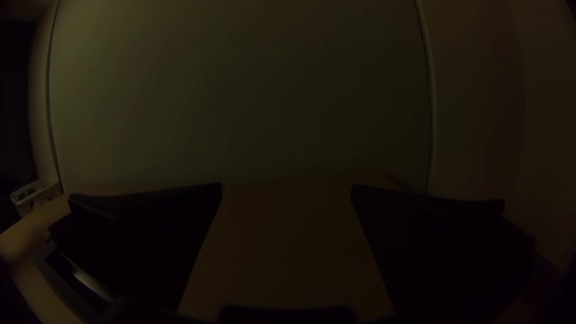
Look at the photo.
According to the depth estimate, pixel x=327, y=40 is 54.0 cm from the camera.
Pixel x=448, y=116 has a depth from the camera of 52.8 cm.
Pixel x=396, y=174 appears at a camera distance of 60.3 cm.
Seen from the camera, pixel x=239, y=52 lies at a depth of 54.2 cm.
